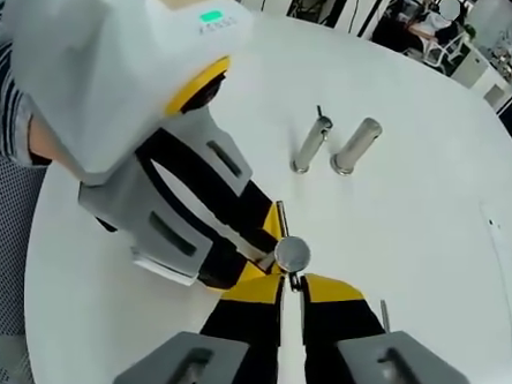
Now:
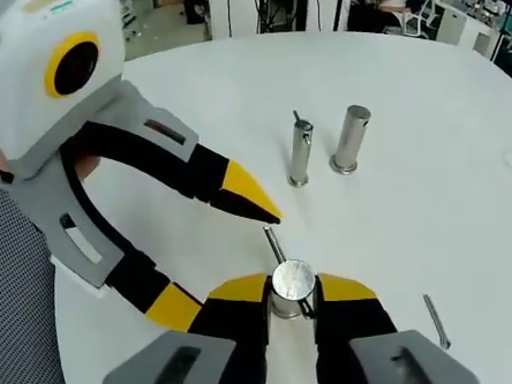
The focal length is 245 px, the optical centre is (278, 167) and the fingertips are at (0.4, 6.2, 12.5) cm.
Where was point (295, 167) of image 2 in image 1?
[301, 155]
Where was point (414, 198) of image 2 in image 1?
[395, 215]
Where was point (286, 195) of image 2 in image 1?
[287, 178]
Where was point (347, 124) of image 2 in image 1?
[359, 133]
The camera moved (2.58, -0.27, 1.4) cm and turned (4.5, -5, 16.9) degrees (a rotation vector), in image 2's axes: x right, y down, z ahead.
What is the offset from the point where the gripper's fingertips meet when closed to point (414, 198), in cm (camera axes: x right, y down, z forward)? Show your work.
Same point in image 1: (395, 215)
Lens distortion: too large to triangulate
Estimated depth ~ 20.7 cm
Right of the camera ~ 12.9 cm
Down from the camera ~ 3.0 cm
Offset = (right, down, depth) - fingertips = (12.9, 3.0, 20.7) - (0.4, 6.2, 12.5) = (12.5, -3.2, 8.2) cm
Would the fingertips close on that exact spot? no
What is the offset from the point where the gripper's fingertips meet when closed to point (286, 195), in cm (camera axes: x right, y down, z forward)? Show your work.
Same point in image 1: (287, 178)
Lens distortion: small
With the camera's turn undone = (287, 178) rotated by (-4.5, 5, -16.9) degrees = (314, 191)
Shift in x = 314 - 286 = 28 px
Pixels from centre = 314 - 278 = 36 px
Depth = (focal length * move right - pixels from centre * move ahead) / shift = (245 * 2.58 - 36 * 1.4) / 28 = (632.1 - 50.4) / 28 = 581.7 / 28 = 20.8 cm
Right of the camera = (x - centre x) * depth / focal length = (286 - 278) * 20.8 / 245 = 0.7 cm
Down from the camera = (y - centre y) * depth / focal length = (195 - 167) * 20.8 / 245 = 2.4 cm
Offset = (right, down, depth) - fingertips = (0.7, 2.4, 20.8) - (0.4, 6.2, 12.5) = (0.3, -3.8, 8.3) cm
Would the fingertips close on that exact spot? no
